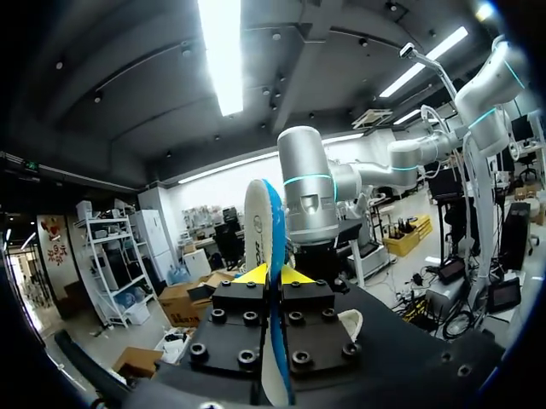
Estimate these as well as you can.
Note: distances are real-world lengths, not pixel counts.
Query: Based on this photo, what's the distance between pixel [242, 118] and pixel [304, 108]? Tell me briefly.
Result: ~1.70 m
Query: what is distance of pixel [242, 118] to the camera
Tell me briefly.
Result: Estimated at 3.94 m.
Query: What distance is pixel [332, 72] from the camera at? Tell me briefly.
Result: That's 2.88 m.
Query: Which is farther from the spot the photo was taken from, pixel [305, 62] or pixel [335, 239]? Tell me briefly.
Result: Pixel [305, 62], by depth.
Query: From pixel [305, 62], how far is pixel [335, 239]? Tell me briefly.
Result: approx 2.74 m
